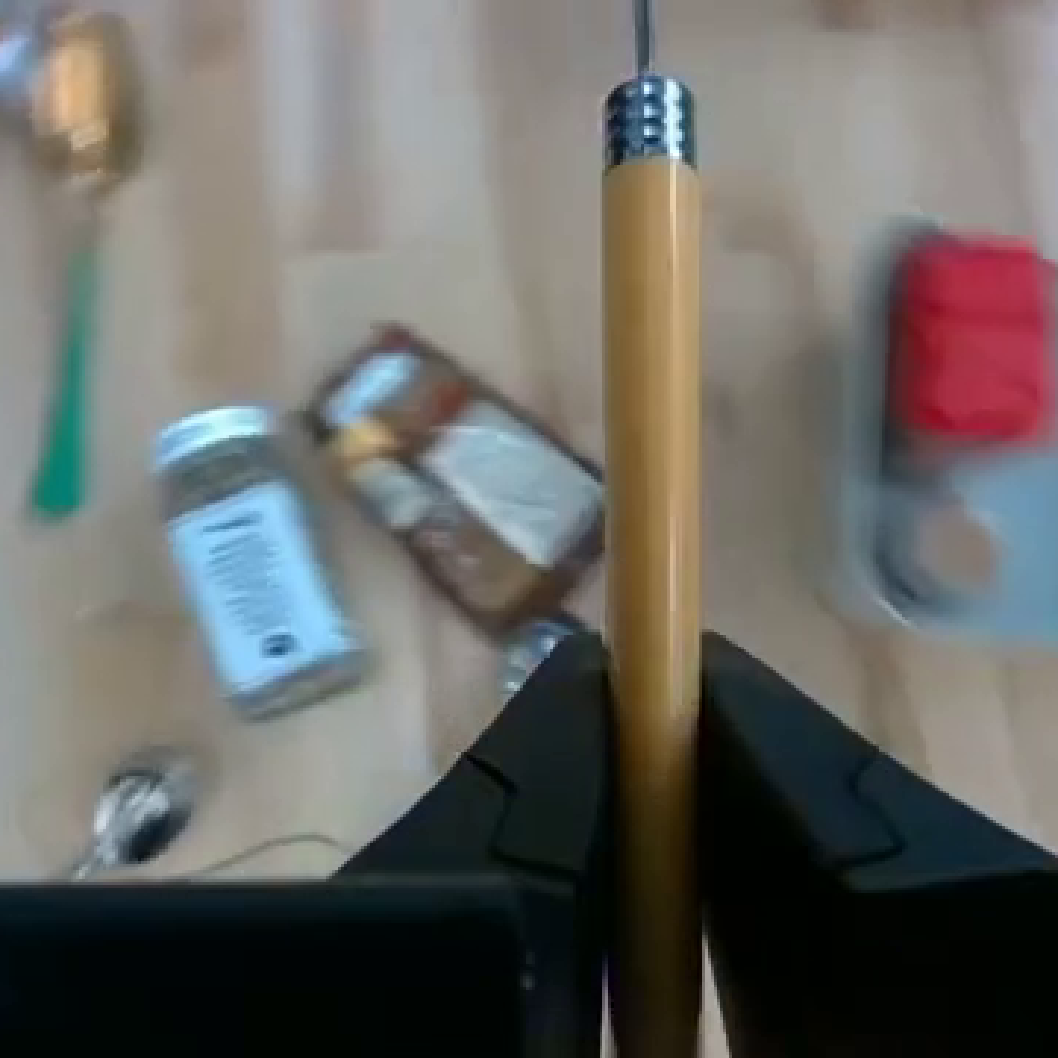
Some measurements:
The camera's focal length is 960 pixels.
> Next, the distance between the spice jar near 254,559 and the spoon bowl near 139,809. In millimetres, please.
99
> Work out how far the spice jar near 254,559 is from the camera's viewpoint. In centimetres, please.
32.6
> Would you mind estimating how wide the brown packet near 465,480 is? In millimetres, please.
71
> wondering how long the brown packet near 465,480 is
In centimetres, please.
11.9
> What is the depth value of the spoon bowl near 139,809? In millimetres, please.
336
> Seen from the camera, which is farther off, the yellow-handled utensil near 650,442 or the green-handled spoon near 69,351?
green-handled spoon
